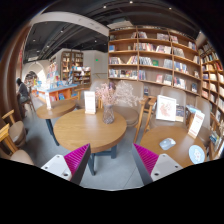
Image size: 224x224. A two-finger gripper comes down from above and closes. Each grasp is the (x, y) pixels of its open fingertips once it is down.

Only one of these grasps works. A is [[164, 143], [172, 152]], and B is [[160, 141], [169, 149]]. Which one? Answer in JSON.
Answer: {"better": "B", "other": "finger_hits_object"}

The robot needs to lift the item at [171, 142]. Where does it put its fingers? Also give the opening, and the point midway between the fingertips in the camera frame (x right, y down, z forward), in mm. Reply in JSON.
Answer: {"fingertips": [[161, 141], [168, 149]], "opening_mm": 85, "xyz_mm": [320, 204, 428]}

